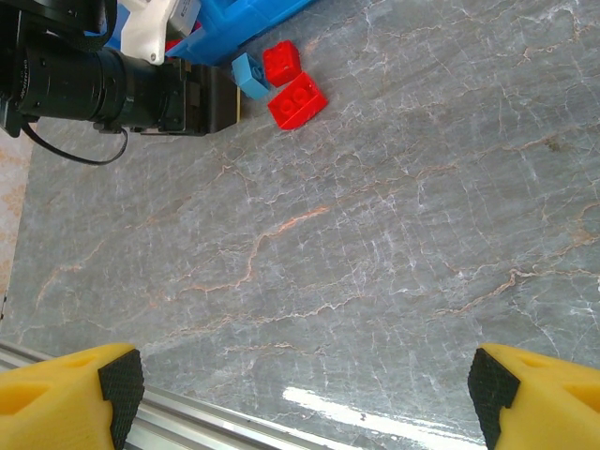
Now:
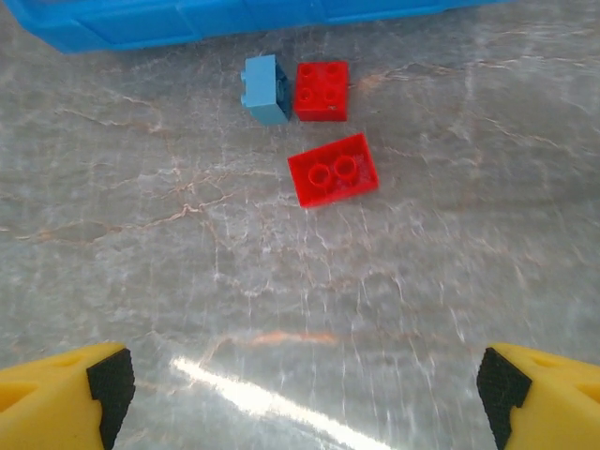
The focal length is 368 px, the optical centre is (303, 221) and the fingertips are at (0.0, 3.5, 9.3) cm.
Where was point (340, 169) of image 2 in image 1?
[297, 97]
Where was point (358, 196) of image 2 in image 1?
[319, 114]
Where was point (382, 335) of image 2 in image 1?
[356, 192]
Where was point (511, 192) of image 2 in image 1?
[411, 69]
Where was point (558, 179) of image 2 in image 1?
[438, 47]
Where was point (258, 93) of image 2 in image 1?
[241, 76]
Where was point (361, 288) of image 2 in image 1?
[335, 169]
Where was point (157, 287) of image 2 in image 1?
[217, 222]
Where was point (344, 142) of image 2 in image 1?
[295, 81]
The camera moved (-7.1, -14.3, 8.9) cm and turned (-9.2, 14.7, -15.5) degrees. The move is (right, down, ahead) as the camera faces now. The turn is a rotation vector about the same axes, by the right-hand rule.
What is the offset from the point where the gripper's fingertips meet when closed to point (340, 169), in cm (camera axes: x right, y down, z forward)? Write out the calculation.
Same point in image 1: (297, 97)
Lens distortion: small
Without the rotation = (297, 97) rotated by (9.2, -14.7, 15.5) degrees = (243, 13)
Disparity in y = 13 − 169 = -156 px
Pixels from centre = 13 − 221 = -208 px
Depth = (focal length × move down − pixels from centre × move ahead) ÷ disparity = (368 × (-14.3) − (-208) × 8.9) ÷ (-156) = (-5262.4 − (-1851.2)) ÷ (-156) = -3411.2 ÷ (-156) = 21.9 cm
Right of the camera = (x − centre x) × depth ÷ focal length = (340 − 303) × 21.9 ÷ 368 = 2.2 cm
Down from the camera = (y − centre y) × depth ÷ focal length = (169 − 221) × 21.9 ÷ 368 = -3.1 cm
From the fingertips = (right, down, depth) − fingertips = (2.2, -3.1, 21.9) − (0.0, 3.5, 9.3) = (2.2, -6.6, 12.6) cm
Between the fingers? no
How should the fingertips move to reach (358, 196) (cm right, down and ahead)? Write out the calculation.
Same point in image 1: (319, 114)
Lens distortion: small
Without the rotation = (319, 114) rotated by (9.2, -14.7, 15.5) degrees = (261, 41)
Disparity in y = 41 − 196 = -155 px
Pixels from centre = 41 − 221 = -180 px
Depth = (focal length × move down − pixels from centre × move ahead) ÷ disparity = (368 × (-14.3) − (-180) × 8.9) ÷ (-155) = (-5262.4 − (-1602)) ÷ (-155) = -3660.4 ÷ (-155) = 23.6 cm
Right of the camera = (x − centre x) × depth ÷ focal length = (358 − 303) × 23.6 ÷ 368 = 3.5 cm
Down from the camera = (y − centre y) × depth ÷ focal length = (196 − 221) × 23.6 ÷ 368 = -1.6 cm
From the fingertips = (right, down, depth) − fingertips = (3.5, -1.6, 23.6) − (0.0, 3.5, 9.3) = (3.5, -5.1, 14.3) cm
Between the fingers? no
